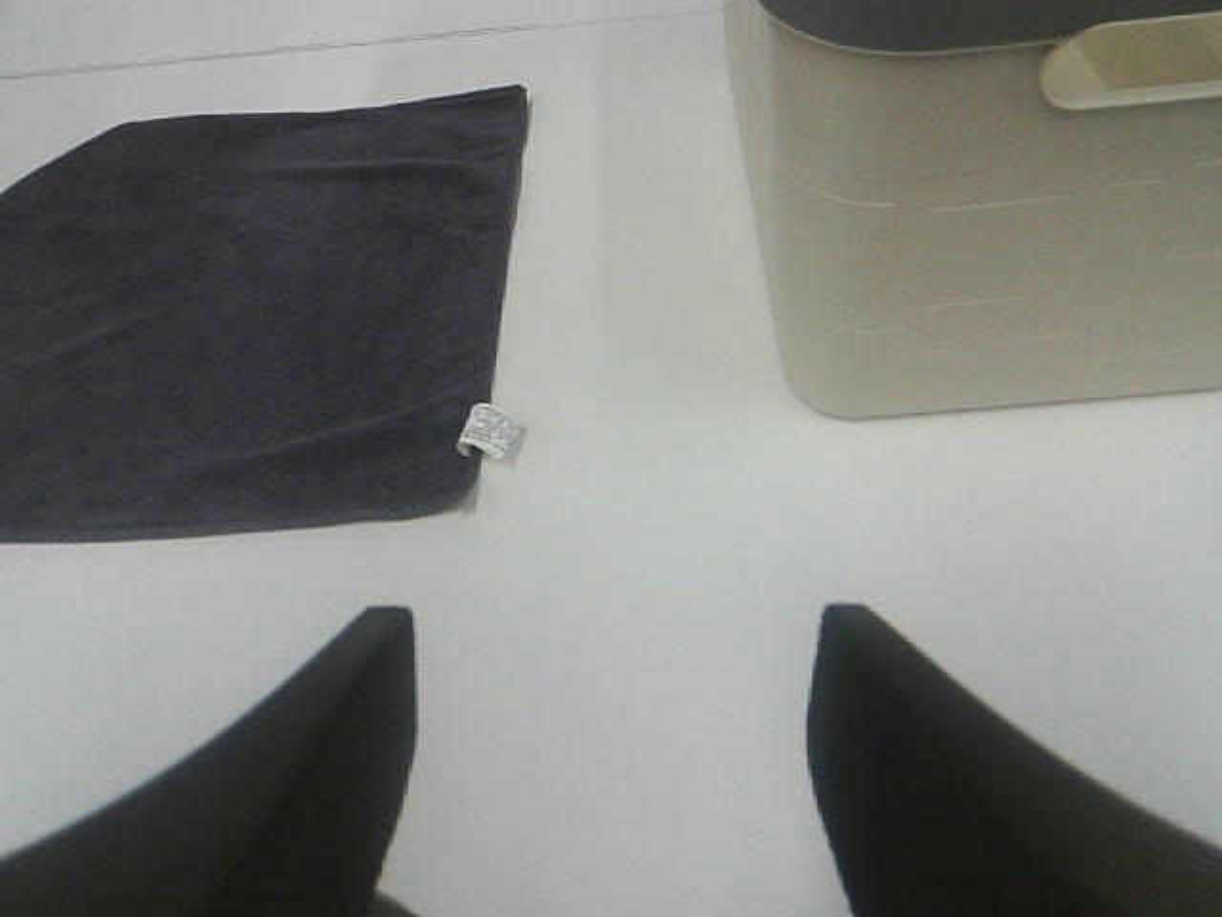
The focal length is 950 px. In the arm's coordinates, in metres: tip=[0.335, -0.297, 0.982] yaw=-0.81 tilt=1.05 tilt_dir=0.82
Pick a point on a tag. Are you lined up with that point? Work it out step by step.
Tag: pixel (491, 432)
Spot straight below the gripper: below the picture
Error right in the picture: about -0.075 m
Error up in the picture: about 0.246 m
Picture right, in the arm's axes = (cos(yaw), sin(yaw)) = (cos(-0.81), sin(-0.81)) = (0.689, -0.724)
Picture up, in the arm's axes = (-sin(yaw), cos(yaw)) = (0.724, 0.689)
Move = error right * picture right + error up * picture up = -0.075 * (0.689, -0.724) + 0.246 * (0.724, 0.689) = (0.126, 0.224) m
Goal = tip + move = (0.335, -0.297) + (0.126, 0.224) = (0.461, -0.073) m
Distance to move = sqrt(0.126^2 + 0.224^2) = 0.257 m
Lined up (within 0.02 m)? 0.257 >= 0.02, so no
